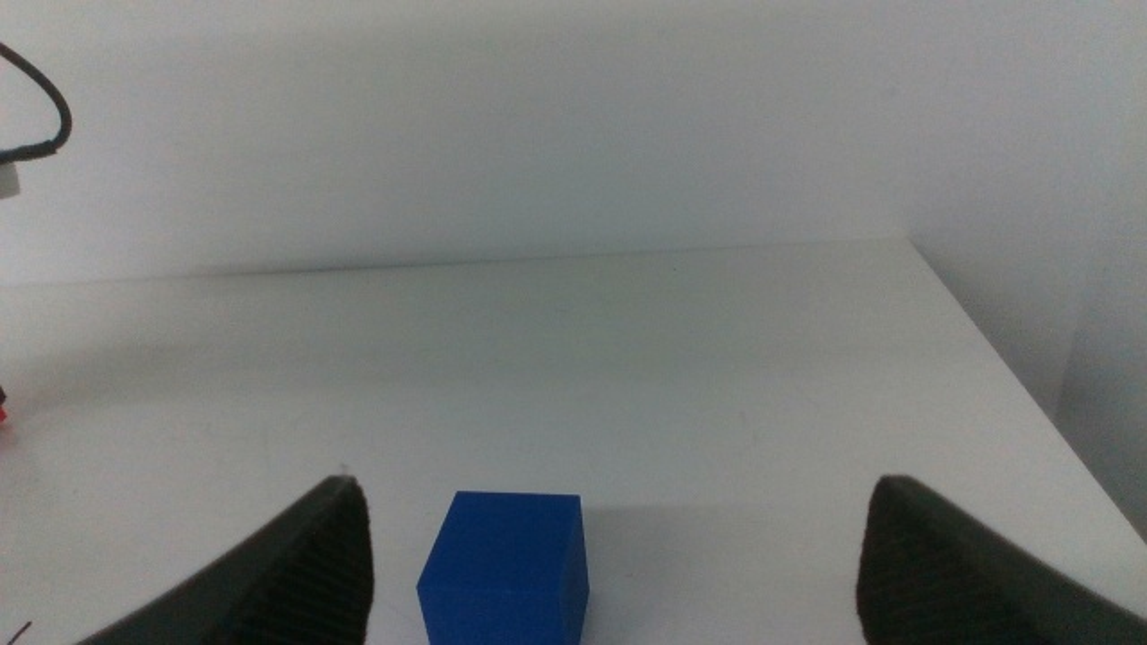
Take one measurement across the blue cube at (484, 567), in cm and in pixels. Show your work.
True span: about 6.2 cm
Opposite edges: (425, 567), (586, 567)
Span in pixels = 586 - 425 = 161 px
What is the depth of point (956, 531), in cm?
9.7
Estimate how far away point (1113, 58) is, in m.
0.55
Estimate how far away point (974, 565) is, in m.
0.09
